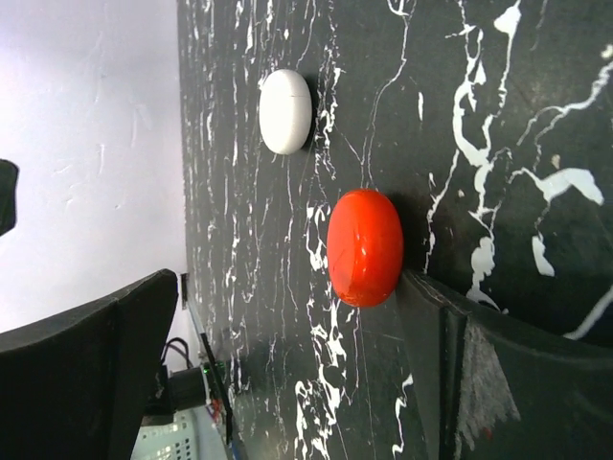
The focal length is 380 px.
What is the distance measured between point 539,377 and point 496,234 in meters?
0.062

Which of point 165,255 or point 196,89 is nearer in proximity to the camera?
point 196,89

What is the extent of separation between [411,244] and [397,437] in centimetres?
9.1

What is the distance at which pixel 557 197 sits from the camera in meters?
0.098

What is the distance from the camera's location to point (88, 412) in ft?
0.278

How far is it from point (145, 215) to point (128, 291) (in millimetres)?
716

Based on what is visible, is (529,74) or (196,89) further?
(196,89)

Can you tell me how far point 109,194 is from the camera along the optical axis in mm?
726

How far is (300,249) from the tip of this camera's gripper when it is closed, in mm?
105

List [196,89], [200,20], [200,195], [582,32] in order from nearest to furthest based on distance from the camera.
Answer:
[582,32] < [200,20] < [196,89] < [200,195]

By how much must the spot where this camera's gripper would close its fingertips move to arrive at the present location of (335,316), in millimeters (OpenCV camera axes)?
(24, 31, 67)

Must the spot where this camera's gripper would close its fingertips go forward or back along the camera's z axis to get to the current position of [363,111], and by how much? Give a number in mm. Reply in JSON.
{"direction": "forward", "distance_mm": 25}

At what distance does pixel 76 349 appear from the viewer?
0.261 feet

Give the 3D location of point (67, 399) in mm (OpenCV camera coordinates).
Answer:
(-50, 34, 77)

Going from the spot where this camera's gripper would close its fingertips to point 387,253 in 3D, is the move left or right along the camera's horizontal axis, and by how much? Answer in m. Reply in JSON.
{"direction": "right", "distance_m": 0.037}

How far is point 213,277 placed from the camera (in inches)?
21.30

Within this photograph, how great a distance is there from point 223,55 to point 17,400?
390 millimetres

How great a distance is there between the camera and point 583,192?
9.3cm

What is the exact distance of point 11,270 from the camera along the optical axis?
2.315 ft

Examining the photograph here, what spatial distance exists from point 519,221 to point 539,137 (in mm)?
24

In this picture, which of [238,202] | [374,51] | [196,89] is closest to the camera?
[374,51]

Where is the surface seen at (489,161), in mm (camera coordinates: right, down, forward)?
(57, -22, 116)

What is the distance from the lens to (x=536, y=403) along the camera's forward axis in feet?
0.209

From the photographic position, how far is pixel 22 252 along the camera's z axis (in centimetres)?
70.3

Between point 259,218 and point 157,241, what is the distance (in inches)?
21.57

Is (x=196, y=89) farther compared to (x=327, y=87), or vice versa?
(x=196, y=89)

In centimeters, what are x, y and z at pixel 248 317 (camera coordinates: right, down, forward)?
(-6.0, 8.6, 38.6)
